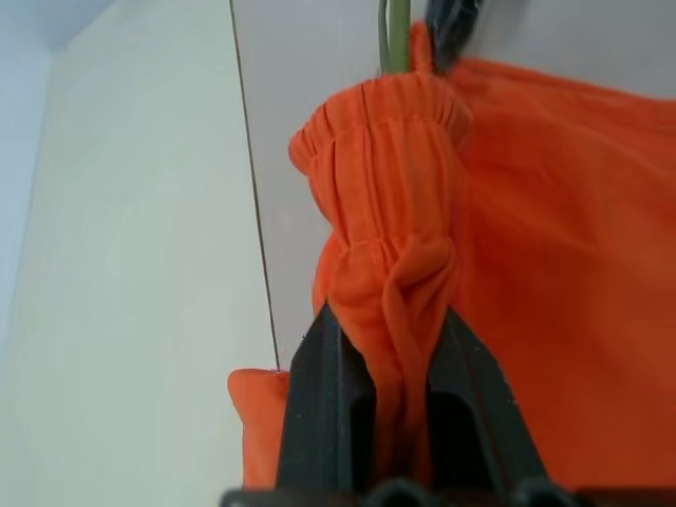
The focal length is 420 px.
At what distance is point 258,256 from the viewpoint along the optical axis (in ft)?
1.082

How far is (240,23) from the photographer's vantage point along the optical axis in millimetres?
451

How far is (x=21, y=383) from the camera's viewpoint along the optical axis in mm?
464

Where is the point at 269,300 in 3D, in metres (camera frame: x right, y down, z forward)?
(-0.050, 0.035, 0.312)

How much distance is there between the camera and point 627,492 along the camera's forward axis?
4.8 cm

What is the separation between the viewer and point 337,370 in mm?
63

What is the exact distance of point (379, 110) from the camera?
0.083 metres

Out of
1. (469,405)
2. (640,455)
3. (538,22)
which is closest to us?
(469,405)

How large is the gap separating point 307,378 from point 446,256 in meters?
0.033

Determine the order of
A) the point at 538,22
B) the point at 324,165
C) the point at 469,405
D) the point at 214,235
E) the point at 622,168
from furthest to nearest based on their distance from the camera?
the point at 214,235, the point at 538,22, the point at 622,168, the point at 324,165, the point at 469,405

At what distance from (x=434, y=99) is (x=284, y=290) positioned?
23.6cm

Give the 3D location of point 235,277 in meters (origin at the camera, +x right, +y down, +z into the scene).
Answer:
(-0.082, 0.018, 0.336)

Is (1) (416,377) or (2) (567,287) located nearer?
(1) (416,377)

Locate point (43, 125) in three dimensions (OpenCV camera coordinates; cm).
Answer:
(-46.5, -20.6, 65.4)

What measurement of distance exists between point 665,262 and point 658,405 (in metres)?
0.059

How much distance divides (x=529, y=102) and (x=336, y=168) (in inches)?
7.31

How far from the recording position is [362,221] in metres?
0.078

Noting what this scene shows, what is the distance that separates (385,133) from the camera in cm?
8.2

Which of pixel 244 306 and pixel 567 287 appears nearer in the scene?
pixel 567 287

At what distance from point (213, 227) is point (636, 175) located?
0.305m

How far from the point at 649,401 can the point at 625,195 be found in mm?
91

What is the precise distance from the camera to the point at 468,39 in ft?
0.929

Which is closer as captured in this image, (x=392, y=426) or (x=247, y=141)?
(x=392, y=426)
